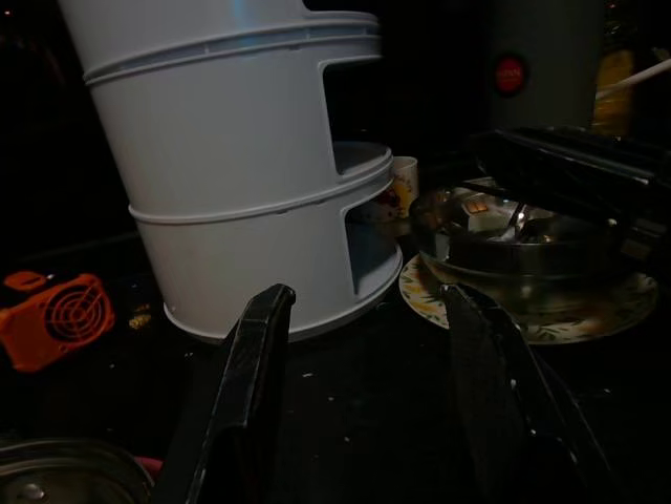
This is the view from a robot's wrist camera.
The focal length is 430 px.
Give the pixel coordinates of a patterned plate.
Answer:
(558, 331)
